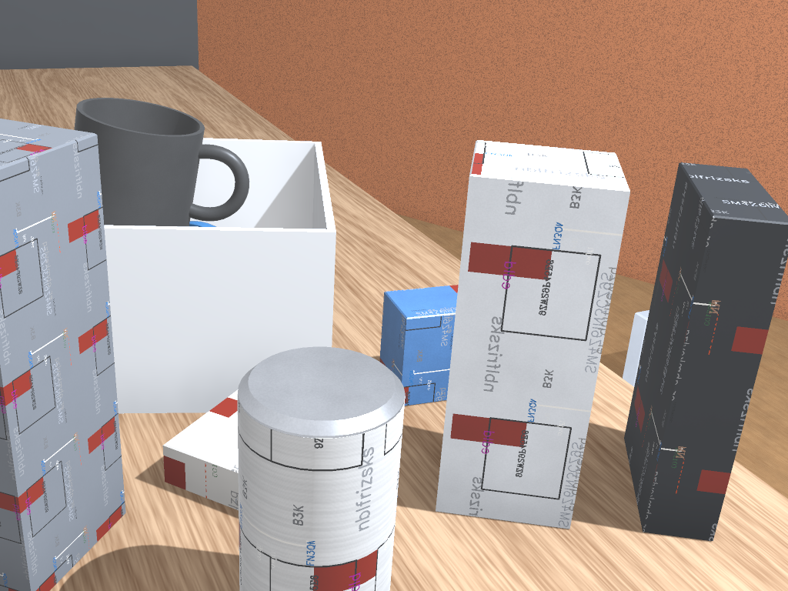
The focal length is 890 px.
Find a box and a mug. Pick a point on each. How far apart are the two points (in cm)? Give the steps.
Box: at (529, 328), depth ~ 42.5 cm
Mug: at (154, 163), depth ~ 57.3 cm
Offset in the image plane ~ 24.1 cm
Depth offset = 57.3 - 42.5 = 14.8 cm
Straight-line distance = sqrt(offset in the image plane**2 + depth offset**2) = sqrt(24.1**2 + 14.8**2) = 28.3 cm
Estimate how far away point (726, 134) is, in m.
2.720
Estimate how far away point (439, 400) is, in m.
0.578
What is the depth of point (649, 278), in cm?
300.6
